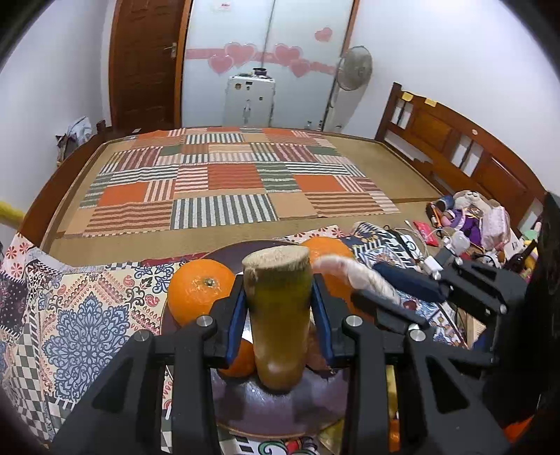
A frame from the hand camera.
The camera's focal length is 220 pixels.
Q: How far into the scene is point column 203, row 330, counting from the camera? I need it in cm. Return JSON.
A: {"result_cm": 7.1}
Q: How far into the scene is point column 429, row 119, counting from the camera? I need it in cm. Return JSON.
A: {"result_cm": 100.7}
Q: How far into the scene is point column 439, row 325, counting from the camera? I need it in cm. Return JSON.
A: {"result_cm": 19.8}
Q: How far into the scene is point column 337, row 378, counting from the camera? I need it in cm. Return JSON.
A: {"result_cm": 14.3}
Q: How far into the scene is point column 182, row 231, counting from the camera? I need it in cm. Return JSON.
A: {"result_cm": 49.4}
Q: How far into the scene is point column 355, row 285, counting from the camera? I need it in cm. Return JSON.
A: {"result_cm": 12.8}
Q: Checking: how far is point column 355, row 285 from point column 439, row 325? I need it in cm. Return JSON.
A: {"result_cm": 19.5}
Q: Point column 189, row 201 is how far from the camera? I need it in cm. Return JSON.
A: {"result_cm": 58.0}
